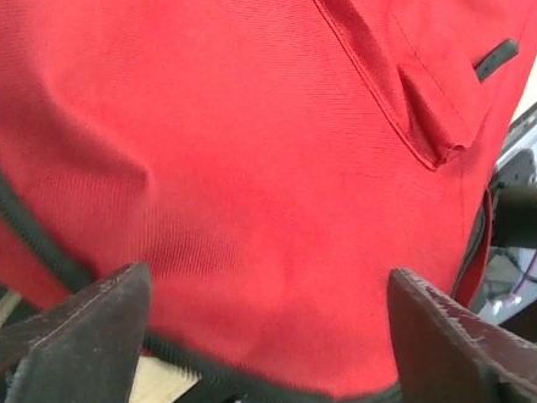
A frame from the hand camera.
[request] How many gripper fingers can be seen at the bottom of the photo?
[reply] Two fingers
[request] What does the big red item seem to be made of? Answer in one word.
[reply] Fabric
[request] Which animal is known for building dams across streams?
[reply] Beavers are known for building dams across streams.
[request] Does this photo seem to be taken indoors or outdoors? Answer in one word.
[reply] Indoors
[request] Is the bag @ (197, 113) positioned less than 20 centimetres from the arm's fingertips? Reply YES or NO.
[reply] YES
